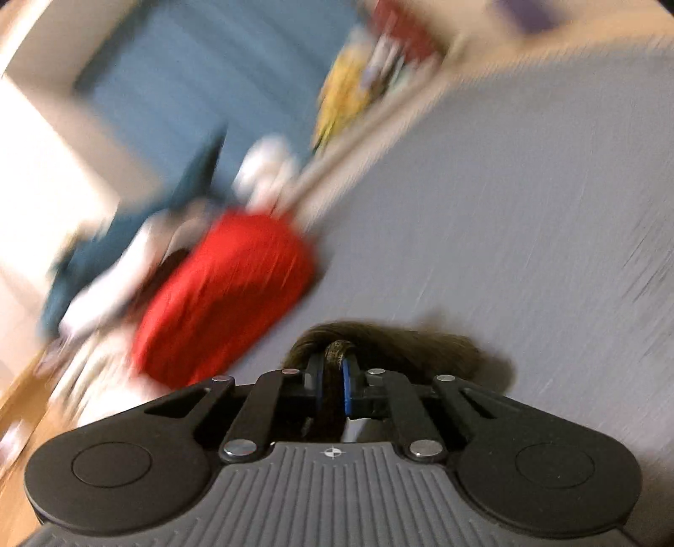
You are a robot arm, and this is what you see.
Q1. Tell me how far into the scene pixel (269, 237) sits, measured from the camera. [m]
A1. 0.687

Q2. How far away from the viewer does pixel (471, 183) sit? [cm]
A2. 44.3

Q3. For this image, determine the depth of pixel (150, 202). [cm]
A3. 76.9

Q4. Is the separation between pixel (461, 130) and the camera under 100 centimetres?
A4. Yes.

